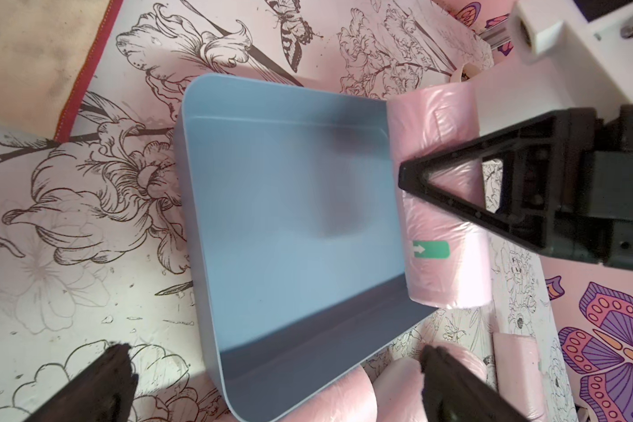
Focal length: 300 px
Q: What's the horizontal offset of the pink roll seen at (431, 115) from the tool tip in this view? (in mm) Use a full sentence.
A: Laterally, the pink roll seen at (431, 115) lies away from the gripper tips by 83 millimetres to the right.
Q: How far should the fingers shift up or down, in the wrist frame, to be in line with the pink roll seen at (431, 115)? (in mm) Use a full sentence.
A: In gripper coordinates, the vertical delta from the gripper's pointing axis to the pink roll seen at (431, 115) is 49 millimetres up.
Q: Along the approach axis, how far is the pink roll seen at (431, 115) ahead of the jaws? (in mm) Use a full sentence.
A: Counting only the direction the gripper points, the pink roll seen at (431, 115) is ahead of the jaw tips by 103 millimetres.
